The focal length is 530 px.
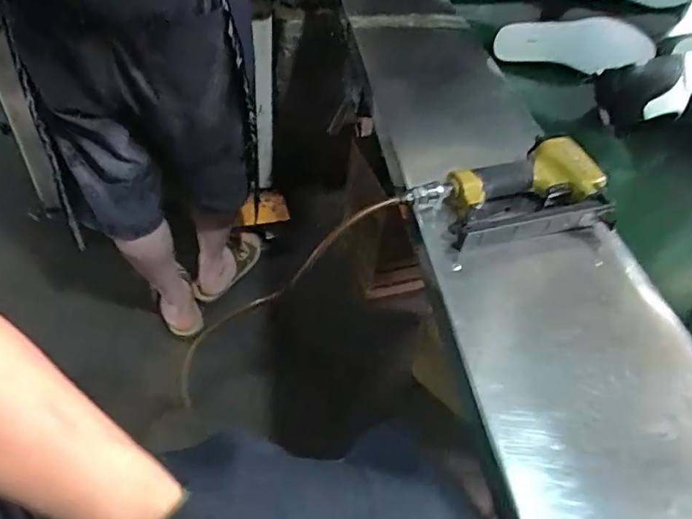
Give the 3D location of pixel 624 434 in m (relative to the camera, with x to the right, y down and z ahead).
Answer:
(0.225, 0.142, 0.445)

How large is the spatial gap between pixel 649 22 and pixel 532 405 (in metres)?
1.344

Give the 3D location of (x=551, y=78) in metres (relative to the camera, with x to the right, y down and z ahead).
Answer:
(0.353, -0.312, 0.942)

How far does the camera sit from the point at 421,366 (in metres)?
1.325

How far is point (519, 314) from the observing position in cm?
52.7

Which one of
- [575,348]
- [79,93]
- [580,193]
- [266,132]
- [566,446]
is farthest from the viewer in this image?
[266,132]

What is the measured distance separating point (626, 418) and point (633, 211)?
0.699m

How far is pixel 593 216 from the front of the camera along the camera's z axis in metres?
0.613

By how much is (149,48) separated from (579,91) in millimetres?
704

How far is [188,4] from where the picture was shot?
0.762 meters

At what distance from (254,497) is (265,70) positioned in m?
1.168

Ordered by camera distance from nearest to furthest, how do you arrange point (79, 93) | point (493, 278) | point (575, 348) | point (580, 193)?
point (575, 348), point (493, 278), point (580, 193), point (79, 93)

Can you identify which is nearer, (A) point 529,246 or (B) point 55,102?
(A) point 529,246

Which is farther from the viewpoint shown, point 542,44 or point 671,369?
point 542,44

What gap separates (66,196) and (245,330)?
23.03 inches

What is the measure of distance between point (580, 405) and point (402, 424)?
87.5cm

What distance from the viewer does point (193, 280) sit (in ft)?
4.372

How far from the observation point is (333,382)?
1.346 metres

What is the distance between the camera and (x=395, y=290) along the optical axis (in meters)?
1.452

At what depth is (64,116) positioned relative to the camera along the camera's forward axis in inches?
33.19

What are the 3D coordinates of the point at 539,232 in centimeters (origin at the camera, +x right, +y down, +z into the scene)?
(21.3, -3.0, 60.3)

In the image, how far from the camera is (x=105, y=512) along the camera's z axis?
30.9 centimetres
